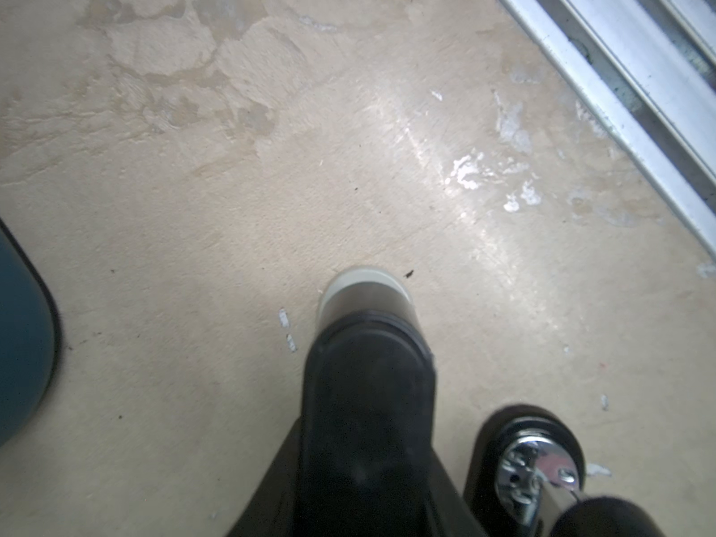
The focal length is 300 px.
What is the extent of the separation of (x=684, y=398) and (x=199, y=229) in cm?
19.6

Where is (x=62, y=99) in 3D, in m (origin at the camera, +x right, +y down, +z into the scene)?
(-0.123, -0.066, 0.122)

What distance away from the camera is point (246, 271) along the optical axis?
0.120m

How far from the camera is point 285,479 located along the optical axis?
6.8 centimetres

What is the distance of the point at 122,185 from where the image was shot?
0.121 meters

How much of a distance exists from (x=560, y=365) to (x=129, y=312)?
0.171m

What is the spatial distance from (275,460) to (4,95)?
0.178 metres

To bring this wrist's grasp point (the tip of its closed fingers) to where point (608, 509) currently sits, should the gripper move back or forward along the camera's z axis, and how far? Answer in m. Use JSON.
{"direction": "back", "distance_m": 0.021}

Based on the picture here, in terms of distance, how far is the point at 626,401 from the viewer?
0.382ft

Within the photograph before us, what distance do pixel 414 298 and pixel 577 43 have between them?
11.7 cm

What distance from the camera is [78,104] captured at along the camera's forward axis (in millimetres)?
122

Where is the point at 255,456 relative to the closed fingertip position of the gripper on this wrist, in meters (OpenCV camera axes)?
(-0.038, 0.020, 0.023)

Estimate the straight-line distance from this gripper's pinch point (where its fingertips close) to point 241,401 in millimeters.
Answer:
50

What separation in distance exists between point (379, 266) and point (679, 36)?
0.486ft

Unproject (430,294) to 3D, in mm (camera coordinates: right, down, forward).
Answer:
(28, 9, 118)

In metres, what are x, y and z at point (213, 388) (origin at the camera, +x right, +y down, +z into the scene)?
(-0.057, 0.044, 0.119)

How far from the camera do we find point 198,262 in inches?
4.73

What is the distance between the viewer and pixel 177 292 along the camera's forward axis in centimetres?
12.0

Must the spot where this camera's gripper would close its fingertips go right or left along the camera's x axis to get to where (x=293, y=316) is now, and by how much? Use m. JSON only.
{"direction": "left", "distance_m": 0.024}

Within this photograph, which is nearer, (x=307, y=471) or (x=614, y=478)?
(x=307, y=471)

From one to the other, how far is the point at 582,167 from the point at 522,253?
0.040m

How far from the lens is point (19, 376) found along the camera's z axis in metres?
0.101

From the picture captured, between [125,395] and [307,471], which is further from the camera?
[125,395]

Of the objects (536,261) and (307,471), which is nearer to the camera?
(307,471)

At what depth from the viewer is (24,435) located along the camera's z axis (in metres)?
0.121
